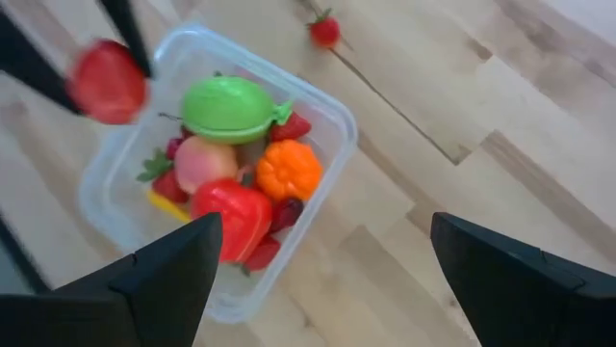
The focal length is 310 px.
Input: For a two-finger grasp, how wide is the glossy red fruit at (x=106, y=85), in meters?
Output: 0.045 meters
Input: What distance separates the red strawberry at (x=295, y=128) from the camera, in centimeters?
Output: 25.4 centimeters
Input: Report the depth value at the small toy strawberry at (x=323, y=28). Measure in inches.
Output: 10.5 inches
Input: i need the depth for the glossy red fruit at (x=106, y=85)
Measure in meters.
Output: 0.162 meters
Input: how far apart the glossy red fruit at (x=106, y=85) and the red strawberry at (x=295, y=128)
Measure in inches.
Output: 5.2 inches
